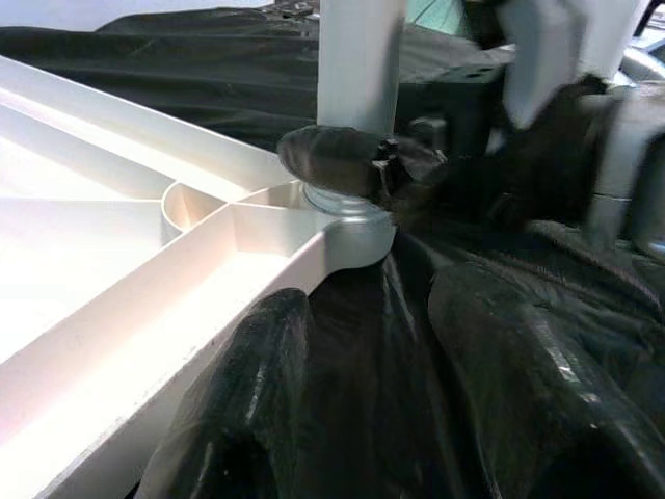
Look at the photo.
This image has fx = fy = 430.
### Would you say the spot at (x=100, y=106) lies more than 10 centimeters from where the camera is?
Yep.

### From this vantage point, how far off is the spot at (x=70, y=173)?
From the lens, the spot at (x=70, y=173) is about 22.7 centimeters away.

### Depth to the spot at (x=638, y=183), please.
The distance between the lens and the spot at (x=638, y=183) is 12.1 centimeters.

### The spot at (x=481, y=123) vs the spot at (x=163, y=140): is the first one nearer the camera?
Yep.

### For this image, is the camera closer to the spot at (x=204, y=90) or not, when compared with the spot at (x=55, y=82)?
Nope.

### Can you estimate how far the spot at (x=70, y=173) is from the spot at (x=204, y=90)?
Taking depth into account, the spot at (x=204, y=90) and the spot at (x=70, y=173) are 15.1 centimeters apart.

